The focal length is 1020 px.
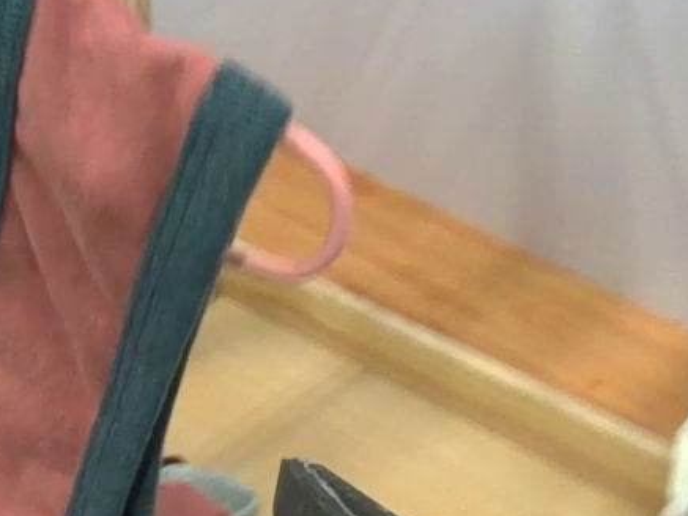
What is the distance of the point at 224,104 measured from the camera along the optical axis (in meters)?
0.17

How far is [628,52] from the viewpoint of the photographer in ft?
2.55

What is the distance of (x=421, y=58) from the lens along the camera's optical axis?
886mm

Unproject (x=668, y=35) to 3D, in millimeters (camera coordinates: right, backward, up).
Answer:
(201, -754, 142)

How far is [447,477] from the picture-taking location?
0.69 metres

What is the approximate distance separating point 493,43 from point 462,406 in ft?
0.93

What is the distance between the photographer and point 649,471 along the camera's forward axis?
2.216ft

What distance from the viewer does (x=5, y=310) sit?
0.23 m

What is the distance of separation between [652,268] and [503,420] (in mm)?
193

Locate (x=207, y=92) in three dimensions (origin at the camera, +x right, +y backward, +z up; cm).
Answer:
(-2.4, -17.5, 2.8)

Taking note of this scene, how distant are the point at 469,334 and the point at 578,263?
11.8 centimetres

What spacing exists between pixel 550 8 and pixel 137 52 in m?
0.66

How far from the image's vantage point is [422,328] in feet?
2.45

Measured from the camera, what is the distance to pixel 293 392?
742 millimetres

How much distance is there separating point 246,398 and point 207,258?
1.833 feet

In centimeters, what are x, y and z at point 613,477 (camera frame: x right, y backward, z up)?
(16.4, -69.2, -14.1)

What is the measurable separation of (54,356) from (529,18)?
25.23 inches

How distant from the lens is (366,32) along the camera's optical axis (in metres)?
0.91
